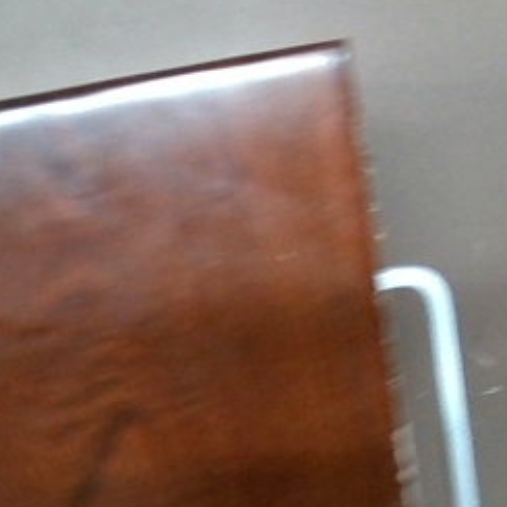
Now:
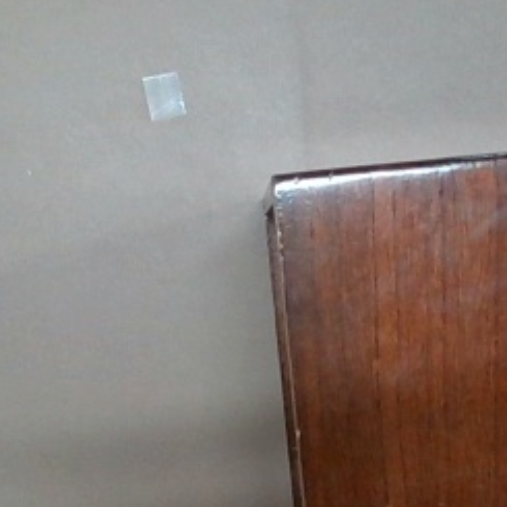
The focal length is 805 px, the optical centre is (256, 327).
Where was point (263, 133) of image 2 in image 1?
out of view
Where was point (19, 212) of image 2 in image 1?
out of view
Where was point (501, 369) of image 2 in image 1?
out of view
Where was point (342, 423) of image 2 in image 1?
out of view
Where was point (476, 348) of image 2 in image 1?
out of view
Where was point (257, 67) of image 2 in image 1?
out of view
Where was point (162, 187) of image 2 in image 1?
out of view
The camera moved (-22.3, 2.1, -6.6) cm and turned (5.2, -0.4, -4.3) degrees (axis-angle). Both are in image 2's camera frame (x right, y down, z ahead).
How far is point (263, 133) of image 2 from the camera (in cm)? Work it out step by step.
Same point in image 1: out of view, so can't triangulate
Depth by eye ≈ 54.4 cm
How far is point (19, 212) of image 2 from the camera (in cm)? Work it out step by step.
Same point in image 1: out of view, so can't triangulate
Depth by eye ≈ 54.5 cm
